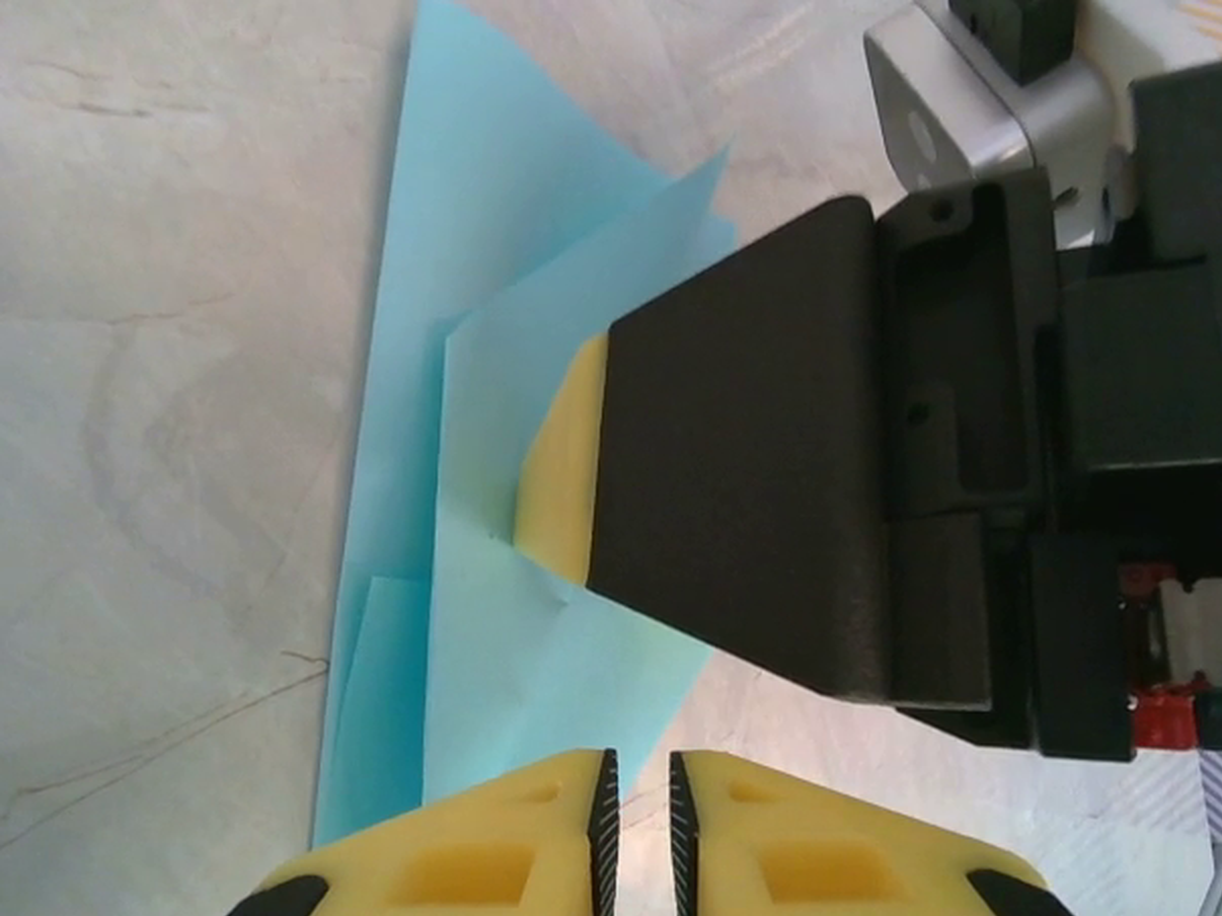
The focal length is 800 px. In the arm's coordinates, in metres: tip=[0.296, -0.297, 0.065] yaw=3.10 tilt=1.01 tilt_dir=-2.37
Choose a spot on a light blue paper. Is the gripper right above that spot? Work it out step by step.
Light blue paper: at (548, 663)
Where the gripper would land: (419, 759)
Offset right in the image ~ 0.024 m
Offset up in the image ~ 0.015 m
Image right, in the arm's axes = (cos(yaw), sin(yaw)) = (cos(3.10), sin(3.10)) = (-0.999, 0.042)
Image up, in the arm's axes = (-sin(yaw), cos(yaw)) = (-0.042, -0.999)
Move = offset right * image right + offset up * image up = 0.024 * (-0.999, 0.042) + 0.015 * (-0.042, -0.999) = (-0.025, -0.014) m
Target = tip + move = (0.296, -0.297) + (-0.025, -0.014) = (0.271, -0.311) m
Distance to move = sqrt((-0.025)**2 + (-0.014)**2) = 0.029 m
Lined up (within 0.02 m)? 0.029 >= 0.02, so no
